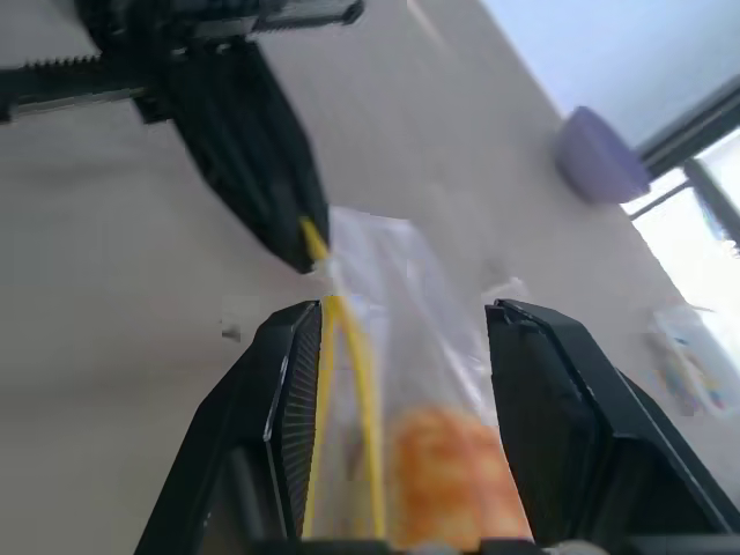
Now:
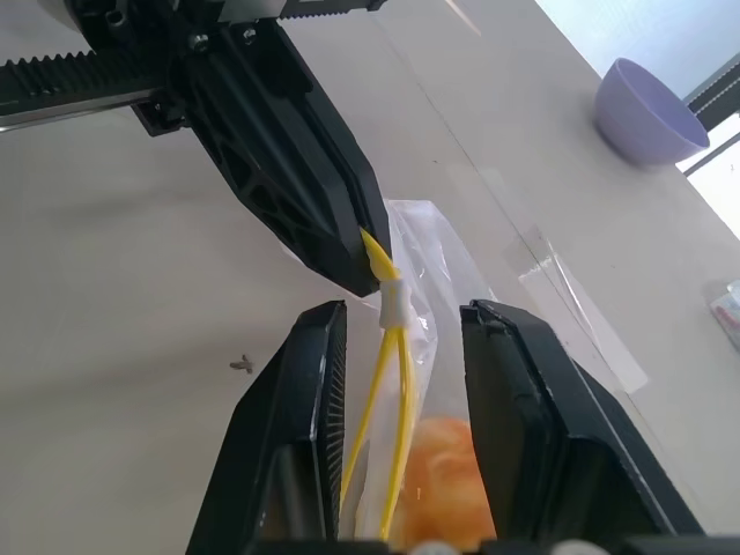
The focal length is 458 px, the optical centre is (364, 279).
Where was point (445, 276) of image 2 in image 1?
[419, 286]
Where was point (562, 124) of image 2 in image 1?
[528, 160]
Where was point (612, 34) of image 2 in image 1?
[576, 82]
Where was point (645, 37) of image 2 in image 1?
[605, 89]
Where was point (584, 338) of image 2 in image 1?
hidden
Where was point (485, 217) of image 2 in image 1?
[455, 237]
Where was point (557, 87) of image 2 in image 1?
[526, 125]
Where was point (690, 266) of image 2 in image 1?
[629, 298]
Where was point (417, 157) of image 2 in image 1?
[400, 177]
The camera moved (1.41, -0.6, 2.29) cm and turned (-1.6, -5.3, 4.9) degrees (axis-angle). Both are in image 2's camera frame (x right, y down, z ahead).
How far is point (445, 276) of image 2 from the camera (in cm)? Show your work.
Same point in image 1: (419, 286)
Lens distortion: small
Corrected for the turn = (419, 286) rotated by (1.6, 5.3, -4.9) degrees = (462, 267)
Shift in x = 462 − 445 = 17 px
Pixels from centre = 462 − 364 = 98 px
Depth = (focal length × move right − pixels from centre × move ahead) ÷ shift = (458 × 1.41 − 98 × 2.29) ÷ 17 = (645.78 − 224.42) ÷ 17 = 421.36 ÷ 17 = 24.8 cm
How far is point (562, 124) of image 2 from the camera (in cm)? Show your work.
Same point in image 1: (528, 160)
Lens distortion: small
Corrected for the turn = (528, 160) rotated by (1.6, 5.3, -4.9) degrees = (567, 125)
Shift in x = 567 − 562 = 5 px, too small to triangulate
Depth ≈ 45.2 cm
